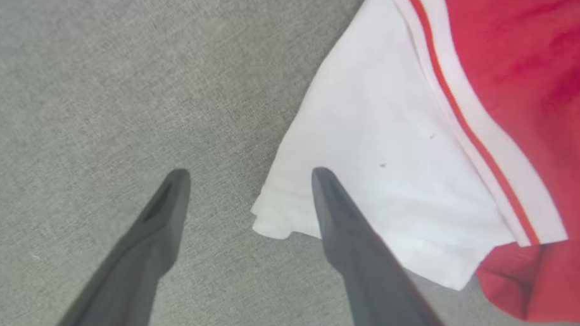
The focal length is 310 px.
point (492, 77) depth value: 5.9 in
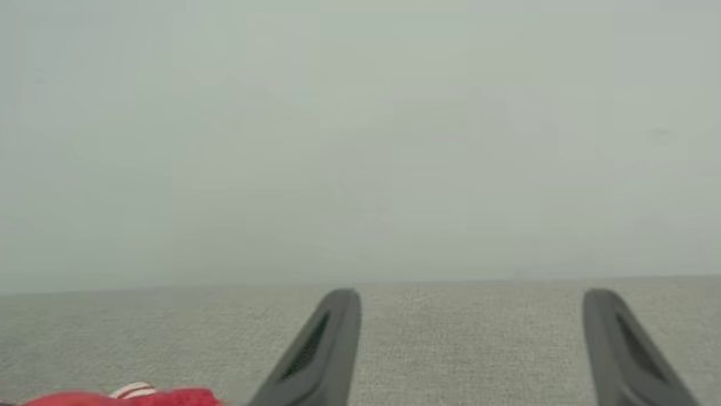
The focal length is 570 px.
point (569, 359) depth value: 12.1 in
